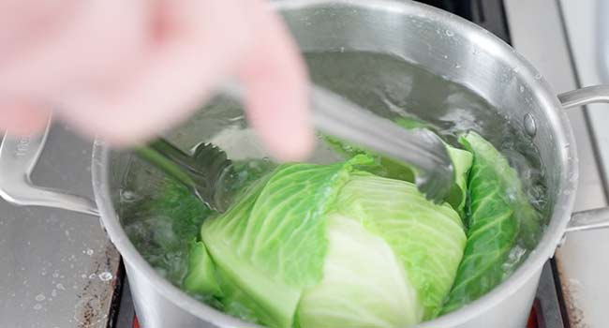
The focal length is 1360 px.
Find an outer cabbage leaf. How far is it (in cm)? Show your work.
Pixel: (492, 224)
Edges: (481, 295), (499, 153)
Span in pixels = sqrt((499 - 481)^2 + (295 - 153)^2) = 143 px
Real span ≈ 8.0 cm
Distance from the camera = focal length * real span / span in pixels = 1360 * 8.0 / 143 = 76.1 cm
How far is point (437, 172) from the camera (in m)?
0.711
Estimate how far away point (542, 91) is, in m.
0.754
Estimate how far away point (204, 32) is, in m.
0.474
